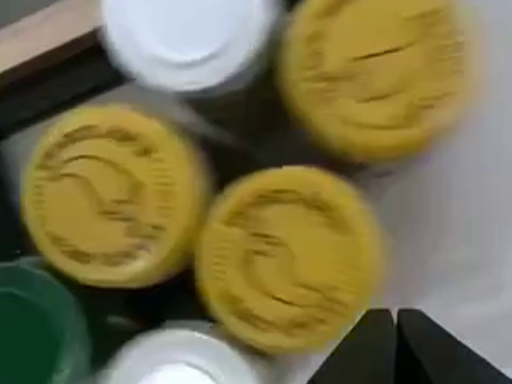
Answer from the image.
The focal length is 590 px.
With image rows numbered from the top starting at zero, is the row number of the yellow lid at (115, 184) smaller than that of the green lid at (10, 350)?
Yes
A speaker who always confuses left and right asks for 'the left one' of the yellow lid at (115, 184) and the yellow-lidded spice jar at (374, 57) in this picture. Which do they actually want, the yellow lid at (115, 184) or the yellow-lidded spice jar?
The yellow-lidded spice jar
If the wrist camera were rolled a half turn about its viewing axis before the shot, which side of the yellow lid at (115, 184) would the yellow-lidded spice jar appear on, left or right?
Left
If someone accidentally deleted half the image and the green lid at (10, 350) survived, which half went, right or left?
Right
